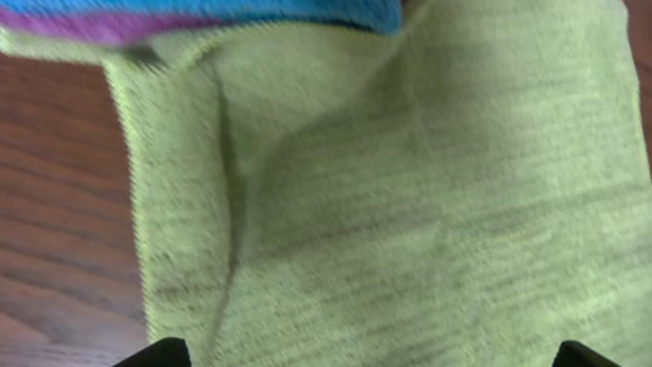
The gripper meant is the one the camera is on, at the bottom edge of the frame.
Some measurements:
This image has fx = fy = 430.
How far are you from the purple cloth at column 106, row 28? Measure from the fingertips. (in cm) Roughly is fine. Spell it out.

fifteen centimetres

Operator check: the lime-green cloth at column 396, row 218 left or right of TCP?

right

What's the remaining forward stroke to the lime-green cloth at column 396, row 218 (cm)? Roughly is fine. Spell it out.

twelve centimetres

